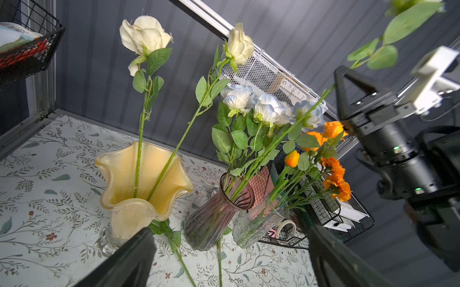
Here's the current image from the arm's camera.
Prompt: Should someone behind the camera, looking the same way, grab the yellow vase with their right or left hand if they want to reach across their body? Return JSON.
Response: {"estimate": "right"}

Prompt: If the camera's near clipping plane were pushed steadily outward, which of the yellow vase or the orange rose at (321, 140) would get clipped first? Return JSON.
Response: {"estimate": "the yellow vase"}

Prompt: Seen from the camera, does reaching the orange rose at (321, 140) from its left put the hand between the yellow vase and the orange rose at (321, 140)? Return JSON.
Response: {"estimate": "yes"}

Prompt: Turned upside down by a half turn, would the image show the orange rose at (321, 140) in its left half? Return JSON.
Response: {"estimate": "yes"}

